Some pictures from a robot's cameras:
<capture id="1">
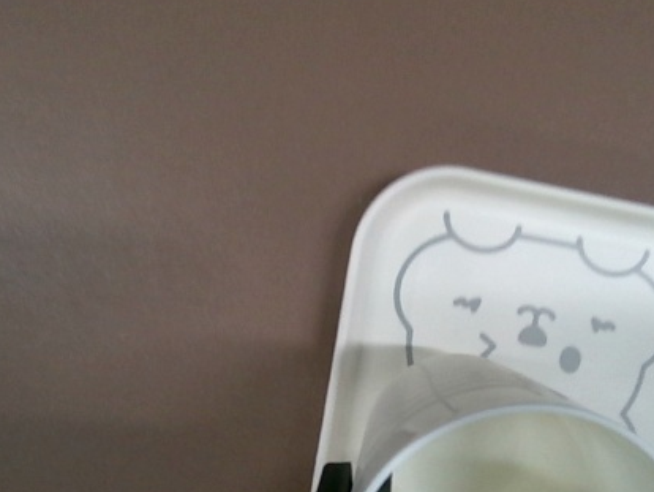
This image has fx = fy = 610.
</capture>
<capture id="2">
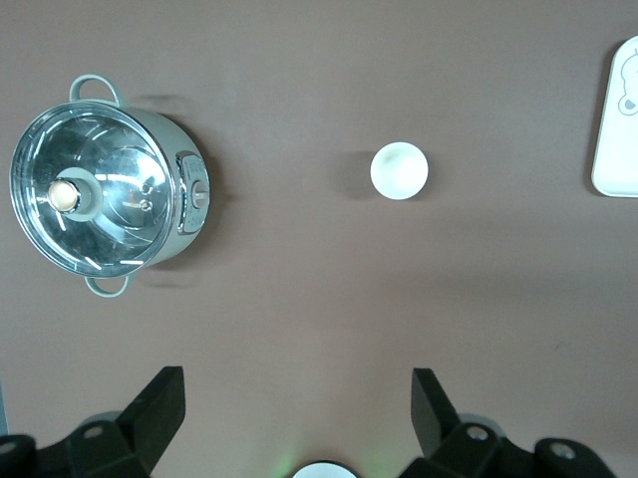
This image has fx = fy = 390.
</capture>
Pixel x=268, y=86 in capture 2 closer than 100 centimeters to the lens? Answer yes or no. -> Yes.
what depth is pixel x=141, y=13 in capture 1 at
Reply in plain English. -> It's 21.6 centimeters away.
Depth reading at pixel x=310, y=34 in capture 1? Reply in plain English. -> Roughly 21.7 centimeters from the viewpoint.
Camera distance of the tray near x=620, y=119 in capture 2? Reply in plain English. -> Estimated at 55.0 centimeters.
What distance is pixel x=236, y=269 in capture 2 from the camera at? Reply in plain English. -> 66.7 centimeters, roughly.
